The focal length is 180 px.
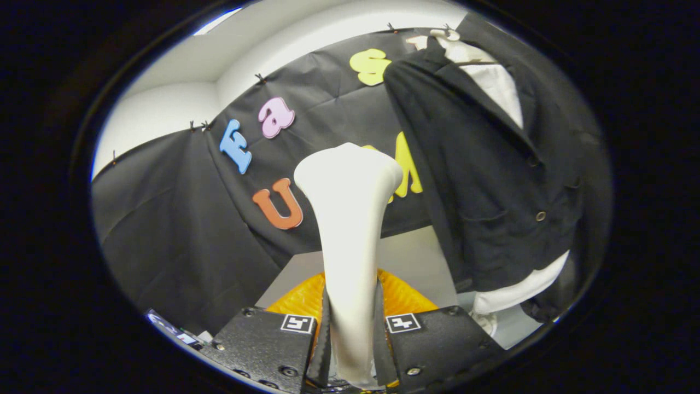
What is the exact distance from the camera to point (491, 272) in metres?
0.292

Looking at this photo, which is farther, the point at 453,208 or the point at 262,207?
the point at 262,207

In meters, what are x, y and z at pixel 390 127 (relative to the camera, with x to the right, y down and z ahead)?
(0.152, -0.349, 0.681)

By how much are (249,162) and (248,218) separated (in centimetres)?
38.1

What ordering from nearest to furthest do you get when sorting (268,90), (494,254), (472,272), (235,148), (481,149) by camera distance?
1. (481,149)
2. (494,254)
3. (472,272)
4. (268,90)
5. (235,148)

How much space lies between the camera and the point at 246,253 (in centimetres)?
87.4

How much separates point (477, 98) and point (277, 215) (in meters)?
1.029

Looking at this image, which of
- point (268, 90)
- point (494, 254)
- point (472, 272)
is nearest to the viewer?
point (494, 254)

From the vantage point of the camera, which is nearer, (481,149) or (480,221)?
(481,149)

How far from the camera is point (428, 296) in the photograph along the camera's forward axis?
279 mm

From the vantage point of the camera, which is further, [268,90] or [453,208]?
[268,90]

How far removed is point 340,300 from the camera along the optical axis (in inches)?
3.85

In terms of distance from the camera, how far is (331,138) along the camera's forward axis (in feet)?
2.447

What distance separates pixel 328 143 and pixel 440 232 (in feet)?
2.053

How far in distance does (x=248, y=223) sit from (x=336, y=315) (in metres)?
1.072

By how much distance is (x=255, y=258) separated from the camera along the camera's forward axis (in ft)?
3.004

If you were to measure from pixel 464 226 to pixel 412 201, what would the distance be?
46.0cm

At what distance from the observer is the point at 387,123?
0.678 metres

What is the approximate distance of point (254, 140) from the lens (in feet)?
2.558

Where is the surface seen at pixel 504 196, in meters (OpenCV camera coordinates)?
(0.285, -0.007, 0.244)

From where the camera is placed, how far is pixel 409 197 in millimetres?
768

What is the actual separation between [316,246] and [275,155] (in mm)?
623

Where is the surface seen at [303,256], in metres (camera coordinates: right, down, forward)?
(-0.205, 0.262, 0.654)
